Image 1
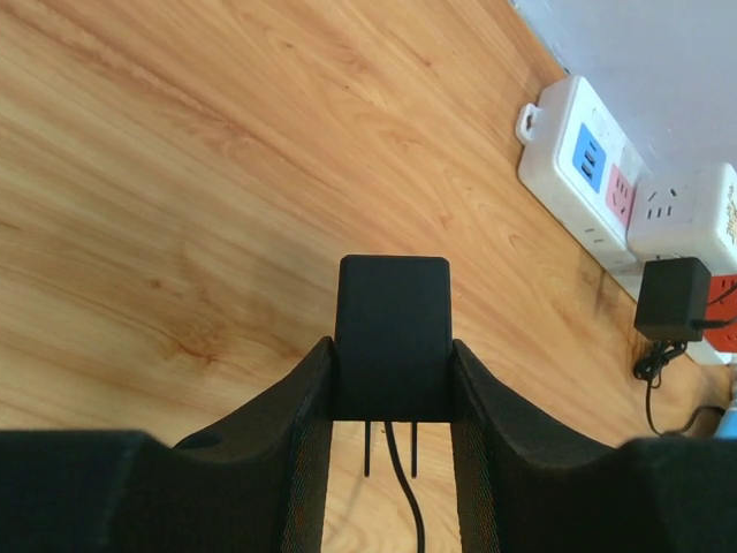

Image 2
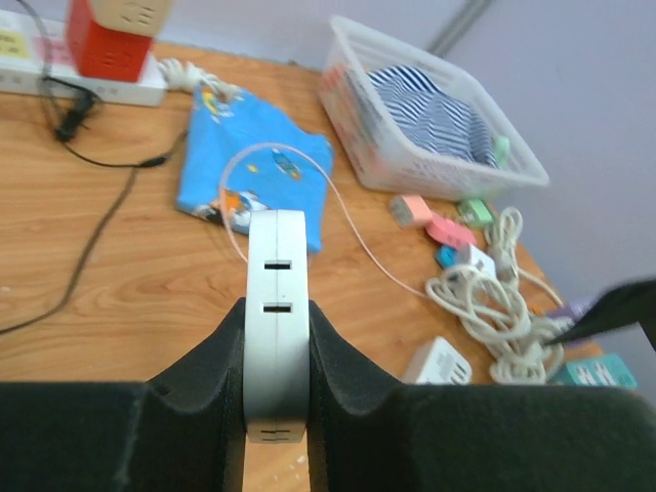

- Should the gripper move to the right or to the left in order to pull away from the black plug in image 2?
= right
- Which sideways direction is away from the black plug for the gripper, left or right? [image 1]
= left
